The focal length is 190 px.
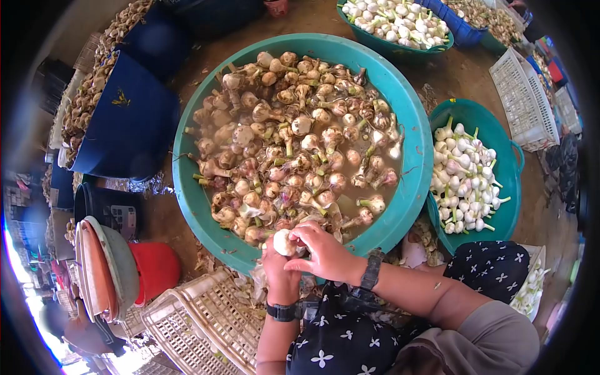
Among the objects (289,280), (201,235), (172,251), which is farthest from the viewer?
(172,251)

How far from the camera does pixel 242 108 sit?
1.720 feet

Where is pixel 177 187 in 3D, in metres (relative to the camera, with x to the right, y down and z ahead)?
(-0.356, -0.007, 0.494)

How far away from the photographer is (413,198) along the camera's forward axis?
0.40 m

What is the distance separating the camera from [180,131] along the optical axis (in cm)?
51.4

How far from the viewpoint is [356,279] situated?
0.28m

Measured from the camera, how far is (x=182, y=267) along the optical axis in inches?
27.86

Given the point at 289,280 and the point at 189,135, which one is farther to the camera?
the point at 189,135

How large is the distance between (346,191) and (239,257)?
1.084 ft

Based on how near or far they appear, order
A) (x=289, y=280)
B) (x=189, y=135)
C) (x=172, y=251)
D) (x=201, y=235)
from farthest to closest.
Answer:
(x=172, y=251), (x=189, y=135), (x=201, y=235), (x=289, y=280)

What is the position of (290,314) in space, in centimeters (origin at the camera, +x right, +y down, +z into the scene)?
(-1.1, 22.9, 30.0)

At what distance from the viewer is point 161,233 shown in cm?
75.2

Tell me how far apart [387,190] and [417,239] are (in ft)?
0.69

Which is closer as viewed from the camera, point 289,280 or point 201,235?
point 289,280

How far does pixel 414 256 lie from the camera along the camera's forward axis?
49.1 centimetres

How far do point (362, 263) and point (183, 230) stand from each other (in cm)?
74.0

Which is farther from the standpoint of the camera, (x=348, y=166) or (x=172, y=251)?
(x=172, y=251)

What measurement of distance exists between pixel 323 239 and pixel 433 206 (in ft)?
1.00

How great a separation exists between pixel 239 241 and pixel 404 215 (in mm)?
438

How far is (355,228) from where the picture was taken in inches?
19.48

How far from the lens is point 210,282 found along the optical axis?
0.54m

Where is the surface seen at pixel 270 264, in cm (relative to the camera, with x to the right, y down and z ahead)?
(-5.0, 14.0, 33.7)

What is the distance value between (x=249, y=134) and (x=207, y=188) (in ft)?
0.72
